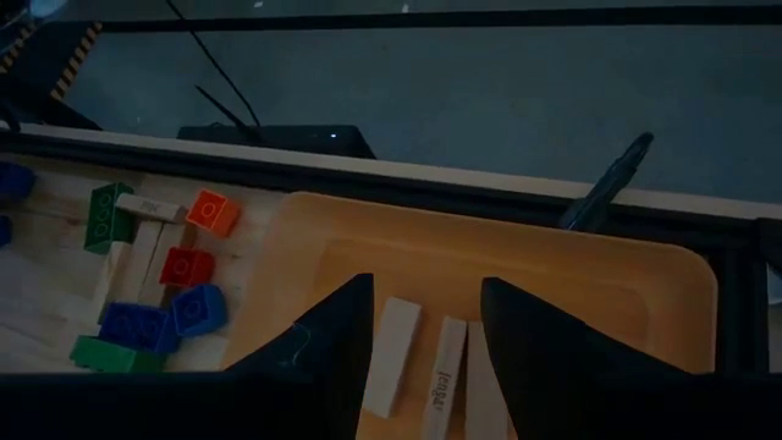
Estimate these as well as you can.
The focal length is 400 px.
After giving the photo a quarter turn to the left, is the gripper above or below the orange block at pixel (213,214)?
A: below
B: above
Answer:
B
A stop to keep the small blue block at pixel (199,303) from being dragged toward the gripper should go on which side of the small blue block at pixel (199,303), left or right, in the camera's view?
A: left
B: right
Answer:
B
